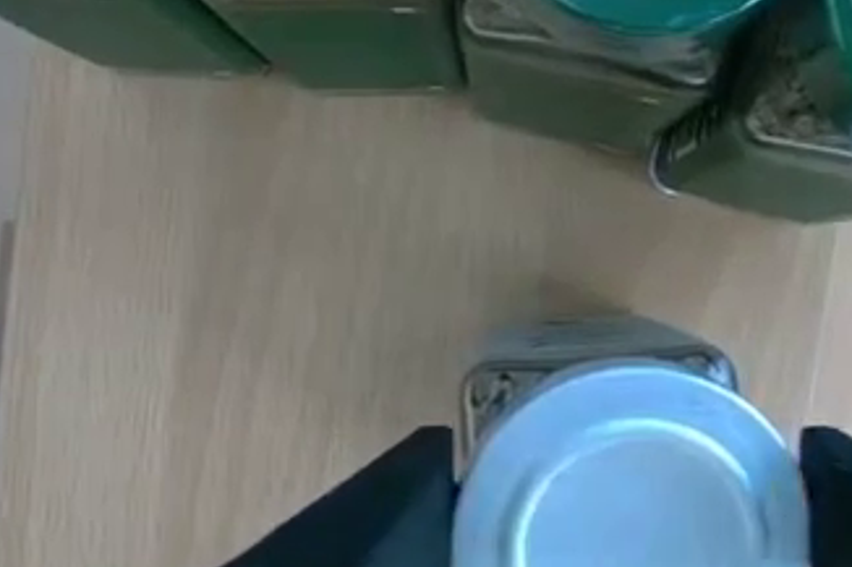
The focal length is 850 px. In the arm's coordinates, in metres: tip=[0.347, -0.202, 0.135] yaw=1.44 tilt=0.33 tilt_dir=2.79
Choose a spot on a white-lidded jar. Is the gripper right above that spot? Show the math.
White-lidded jar: pixel (620, 529)
Spot straight below the gripper: (634, 458)
Offset right in the image ≈ -0.003 m
Offset up in the image ≈ -0.006 m
Image right, in the arm's axes = (cos(yaw), sin(yaw)) = (cos(1.44), sin(1.44)) = (0.130, 0.991)
Image up, in the arm's axes = (-sin(yaw), cos(yaw)) = (-0.991, 0.130)
Move = offset right × image right + offset up × image up = -0.003 × (0.130, 0.991) + (-0.006) × (-0.991, 0.130) = (0.006, -0.004) m
Target = tip + move = (0.347, -0.202) + (0.006, -0.004) = (0.353, -0.206) m
Length of the move = √(0.006² + (-0.004)²) = 0.007 m
Lined up (within 0.02 m)? 0.007 < 0.02, so yes
